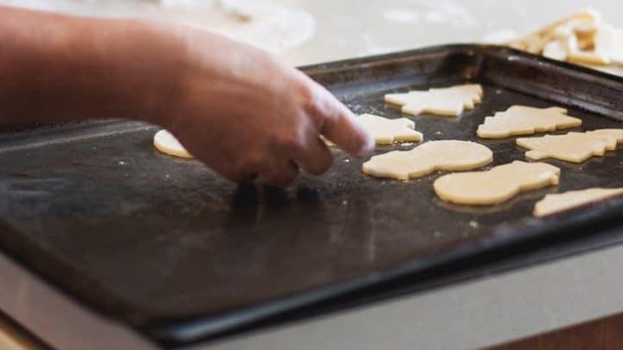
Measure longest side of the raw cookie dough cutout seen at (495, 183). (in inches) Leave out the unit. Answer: 2.9
